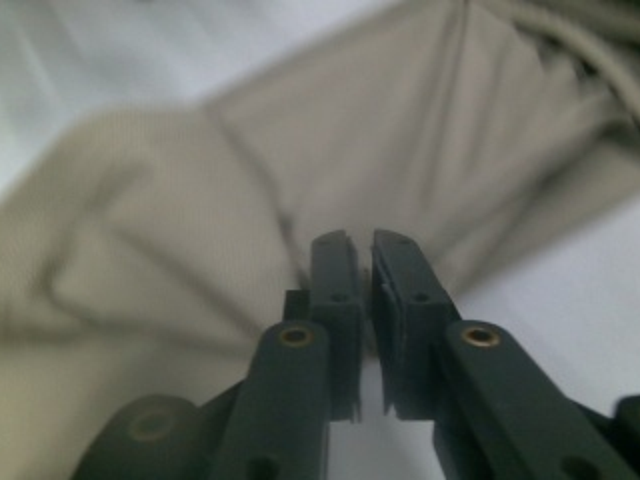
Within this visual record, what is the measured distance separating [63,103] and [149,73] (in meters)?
0.038

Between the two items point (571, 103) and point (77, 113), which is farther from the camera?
point (77, 113)

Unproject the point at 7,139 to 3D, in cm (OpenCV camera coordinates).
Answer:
(-12.8, -4.1, 17.6)

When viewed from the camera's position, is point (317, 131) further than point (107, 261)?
Yes

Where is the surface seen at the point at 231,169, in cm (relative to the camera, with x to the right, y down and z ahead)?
(-2.7, -2.2, 13.3)

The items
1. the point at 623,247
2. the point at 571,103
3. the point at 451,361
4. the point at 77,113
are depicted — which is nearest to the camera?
the point at 451,361

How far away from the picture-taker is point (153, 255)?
0.116 m

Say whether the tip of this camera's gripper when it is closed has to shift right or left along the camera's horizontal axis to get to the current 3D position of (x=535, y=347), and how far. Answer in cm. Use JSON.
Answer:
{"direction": "right", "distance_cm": 3.9}

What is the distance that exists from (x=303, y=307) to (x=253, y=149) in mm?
76

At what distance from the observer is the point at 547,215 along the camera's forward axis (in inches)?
4.59

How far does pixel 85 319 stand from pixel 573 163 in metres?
0.141

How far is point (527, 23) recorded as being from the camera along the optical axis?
168mm

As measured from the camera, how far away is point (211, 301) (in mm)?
110

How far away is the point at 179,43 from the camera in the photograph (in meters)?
0.192

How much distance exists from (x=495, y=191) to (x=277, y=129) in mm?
75

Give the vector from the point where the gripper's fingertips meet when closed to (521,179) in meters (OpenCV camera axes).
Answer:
(0.046, -0.023, 0.006)

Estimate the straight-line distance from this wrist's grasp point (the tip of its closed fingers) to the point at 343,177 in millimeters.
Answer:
30

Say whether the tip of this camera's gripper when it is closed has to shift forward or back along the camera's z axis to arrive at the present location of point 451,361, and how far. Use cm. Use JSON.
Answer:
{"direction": "back", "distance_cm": 4.8}

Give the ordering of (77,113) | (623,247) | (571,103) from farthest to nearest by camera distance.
(77,113), (571,103), (623,247)

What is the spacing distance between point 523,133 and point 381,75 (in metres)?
0.057

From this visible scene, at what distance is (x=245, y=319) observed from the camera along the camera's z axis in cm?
10.5

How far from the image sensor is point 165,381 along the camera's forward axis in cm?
10.3

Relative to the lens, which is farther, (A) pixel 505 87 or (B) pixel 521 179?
(A) pixel 505 87

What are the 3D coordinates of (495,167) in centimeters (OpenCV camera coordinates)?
(5.0, -2.1, 12.4)

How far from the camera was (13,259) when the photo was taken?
0.121 metres

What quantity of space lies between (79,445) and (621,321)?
0.127 meters

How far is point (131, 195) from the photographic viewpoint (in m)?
0.127
